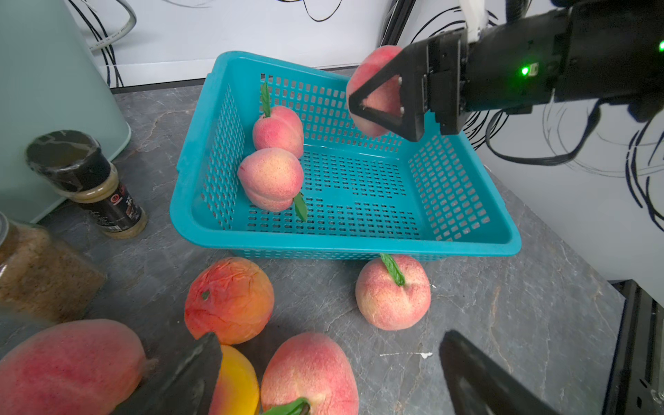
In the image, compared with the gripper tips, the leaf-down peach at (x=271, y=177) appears higher.
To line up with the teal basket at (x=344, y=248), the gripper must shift right.
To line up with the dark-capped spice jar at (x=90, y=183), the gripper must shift left.
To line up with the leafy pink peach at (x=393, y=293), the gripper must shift right.
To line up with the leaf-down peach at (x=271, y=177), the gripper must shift left.
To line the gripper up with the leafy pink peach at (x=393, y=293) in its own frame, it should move 6.3 centimetres to the right and 8.4 centimetres down.
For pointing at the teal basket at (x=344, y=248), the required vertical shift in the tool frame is down.
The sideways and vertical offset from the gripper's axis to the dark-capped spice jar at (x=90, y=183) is 19.0 centimetres to the left and 2.3 centimetres up.
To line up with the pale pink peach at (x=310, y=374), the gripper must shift left.
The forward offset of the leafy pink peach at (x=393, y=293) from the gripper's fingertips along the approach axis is 10.7 centimetres.
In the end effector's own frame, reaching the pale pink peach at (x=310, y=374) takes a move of 1.4 centimetres to the left, 9.1 centimetres down and 4.0 centimetres forward.
